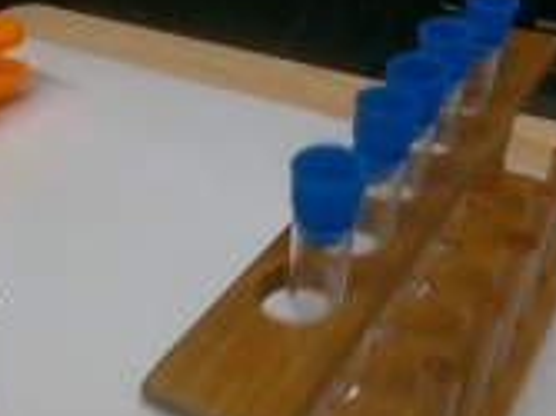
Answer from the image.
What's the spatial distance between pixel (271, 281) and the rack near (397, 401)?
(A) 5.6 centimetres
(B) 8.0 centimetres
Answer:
B
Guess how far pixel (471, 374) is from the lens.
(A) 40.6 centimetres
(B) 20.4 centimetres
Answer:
B
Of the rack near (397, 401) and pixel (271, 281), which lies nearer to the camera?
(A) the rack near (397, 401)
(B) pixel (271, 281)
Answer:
B
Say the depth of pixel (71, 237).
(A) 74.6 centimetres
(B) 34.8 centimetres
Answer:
B
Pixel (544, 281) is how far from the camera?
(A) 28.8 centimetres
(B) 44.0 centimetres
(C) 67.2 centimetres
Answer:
A
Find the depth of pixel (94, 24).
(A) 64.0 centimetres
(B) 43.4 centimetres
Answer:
A
